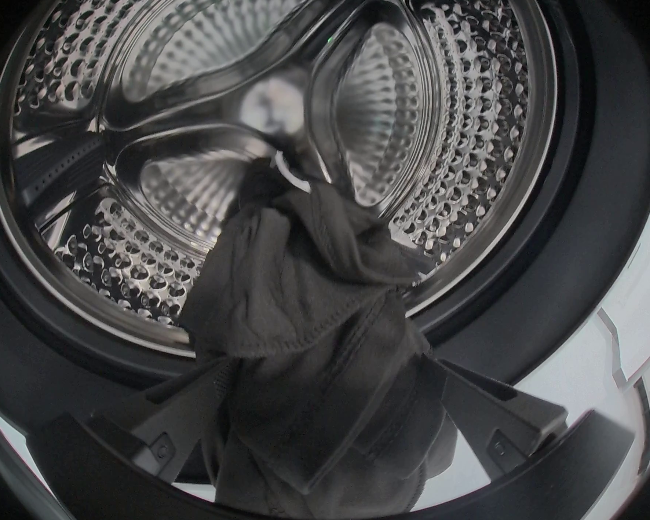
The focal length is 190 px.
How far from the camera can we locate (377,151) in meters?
0.275

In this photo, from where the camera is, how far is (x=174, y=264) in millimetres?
214

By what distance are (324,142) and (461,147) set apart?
0.184m

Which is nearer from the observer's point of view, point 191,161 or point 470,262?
point 470,262

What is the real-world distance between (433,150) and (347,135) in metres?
0.137

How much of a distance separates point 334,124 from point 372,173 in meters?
0.111

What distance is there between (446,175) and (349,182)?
14.3 centimetres

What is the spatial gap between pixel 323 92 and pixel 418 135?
0.170m

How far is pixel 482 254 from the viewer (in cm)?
10.6

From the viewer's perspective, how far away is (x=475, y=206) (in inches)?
7.56

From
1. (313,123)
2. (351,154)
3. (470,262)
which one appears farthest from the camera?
(351,154)

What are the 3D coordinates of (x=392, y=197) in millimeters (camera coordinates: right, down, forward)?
(120, -113, 321)

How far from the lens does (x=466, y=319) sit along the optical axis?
0.099 meters

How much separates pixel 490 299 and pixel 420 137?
0.278 meters

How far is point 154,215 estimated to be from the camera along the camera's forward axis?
199 millimetres

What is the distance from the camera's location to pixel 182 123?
0.508ft

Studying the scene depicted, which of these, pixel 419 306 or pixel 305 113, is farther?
pixel 305 113

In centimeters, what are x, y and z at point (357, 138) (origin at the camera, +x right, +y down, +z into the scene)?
(4.7, -17.7, 24.6)

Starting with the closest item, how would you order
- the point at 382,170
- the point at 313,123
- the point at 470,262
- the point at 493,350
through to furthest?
the point at 493,350 → the point at 470,262 → the point at 313,123 → the point at 382,170

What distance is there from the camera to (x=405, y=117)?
24.3cm

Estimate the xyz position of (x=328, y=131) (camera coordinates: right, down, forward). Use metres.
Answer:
(0.004, -0.162, 0.212)

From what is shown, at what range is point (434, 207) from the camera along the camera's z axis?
247mm

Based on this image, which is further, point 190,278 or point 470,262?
point 190,278
